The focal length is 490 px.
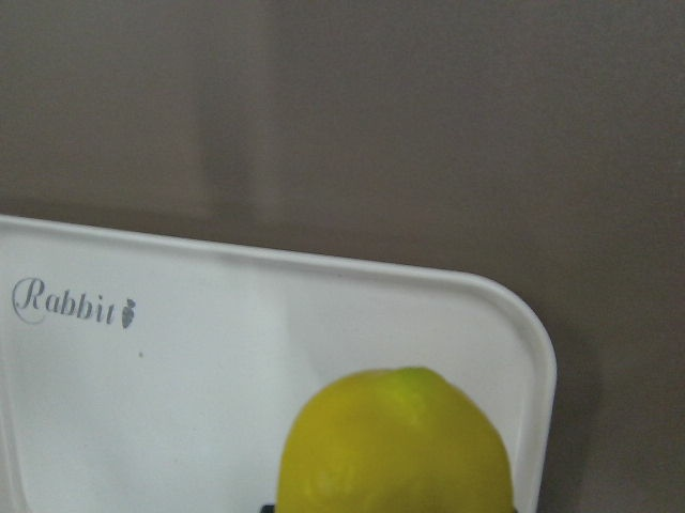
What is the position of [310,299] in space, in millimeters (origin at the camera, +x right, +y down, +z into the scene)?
(-14, 19, 210)

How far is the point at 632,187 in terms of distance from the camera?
0.16 m

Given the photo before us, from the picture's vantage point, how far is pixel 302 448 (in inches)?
6.04

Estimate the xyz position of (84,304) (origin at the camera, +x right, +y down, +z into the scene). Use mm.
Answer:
(-136, 26, 258)

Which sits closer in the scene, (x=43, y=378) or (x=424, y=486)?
(x=424, y=486)

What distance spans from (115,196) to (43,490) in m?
0.20

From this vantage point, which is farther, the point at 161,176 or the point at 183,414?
the point at 183,414

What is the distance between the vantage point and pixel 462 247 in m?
0.18

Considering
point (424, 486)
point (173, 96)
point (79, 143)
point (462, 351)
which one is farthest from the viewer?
point (79, 143)

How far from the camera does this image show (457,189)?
7.13 inches

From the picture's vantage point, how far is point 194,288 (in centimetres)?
23.1

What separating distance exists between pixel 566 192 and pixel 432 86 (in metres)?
0.06

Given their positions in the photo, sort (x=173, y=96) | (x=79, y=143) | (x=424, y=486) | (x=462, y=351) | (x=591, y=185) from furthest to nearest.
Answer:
1. (x=79, y=143)
2. (x=173, y=96)
3. (x=462, y=351)
4. (x=591, y=185)
5. (x=424, y=486)

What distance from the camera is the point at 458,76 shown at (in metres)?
0.17

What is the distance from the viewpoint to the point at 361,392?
0.514 ft

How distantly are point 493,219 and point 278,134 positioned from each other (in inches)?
3.59

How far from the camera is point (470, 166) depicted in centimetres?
17.8

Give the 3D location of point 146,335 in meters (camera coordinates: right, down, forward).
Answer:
(-0.099, 0.040, 0.247)

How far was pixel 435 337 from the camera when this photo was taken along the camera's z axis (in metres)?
0.19

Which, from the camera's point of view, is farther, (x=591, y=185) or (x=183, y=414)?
(x=183, y=414)

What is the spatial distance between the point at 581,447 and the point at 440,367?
0.06 meters

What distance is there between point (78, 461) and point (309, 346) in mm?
175

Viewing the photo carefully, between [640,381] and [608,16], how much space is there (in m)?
0.12
